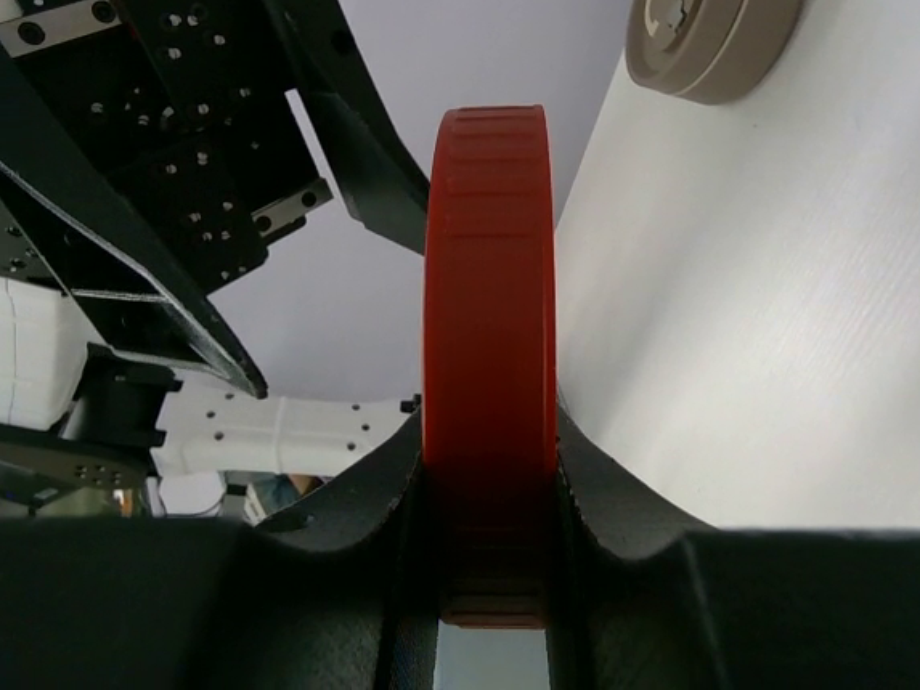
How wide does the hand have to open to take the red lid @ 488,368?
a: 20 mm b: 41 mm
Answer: a: 20 mm
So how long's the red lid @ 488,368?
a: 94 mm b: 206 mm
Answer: a: 94 mm
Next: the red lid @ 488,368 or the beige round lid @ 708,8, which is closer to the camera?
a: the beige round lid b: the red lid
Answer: b: the red lid
